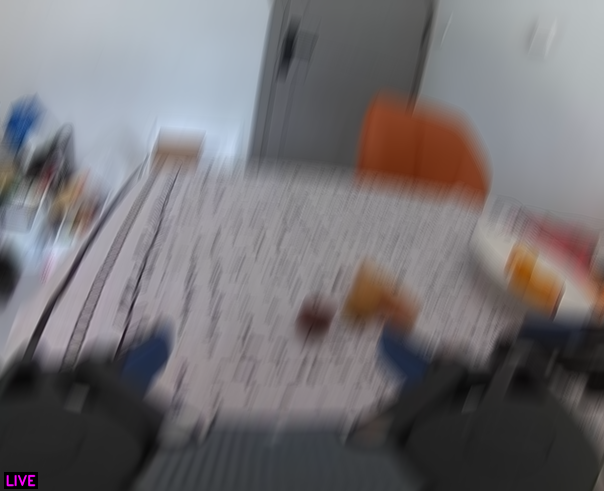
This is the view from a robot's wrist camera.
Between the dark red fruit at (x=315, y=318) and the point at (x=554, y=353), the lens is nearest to the point at (x=554, y=353).
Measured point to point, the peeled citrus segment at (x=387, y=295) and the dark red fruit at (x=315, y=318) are 6.7 centimeters apart.
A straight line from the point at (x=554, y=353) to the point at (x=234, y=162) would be 169.4 centimeters long.
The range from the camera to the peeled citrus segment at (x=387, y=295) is 26.3 centimeters.
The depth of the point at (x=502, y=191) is 115.4 centimeters.
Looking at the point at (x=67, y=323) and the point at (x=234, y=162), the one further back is the point at (x=234, y=162).
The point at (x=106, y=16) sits 115.2 centimeters from the camera.
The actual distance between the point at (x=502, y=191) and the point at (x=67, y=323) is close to 139.1 centimeters.
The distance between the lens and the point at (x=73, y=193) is 134.7 centimeters.
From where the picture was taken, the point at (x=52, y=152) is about 125.9 centimeters away.
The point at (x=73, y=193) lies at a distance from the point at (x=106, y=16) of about 92.6 centimeters.
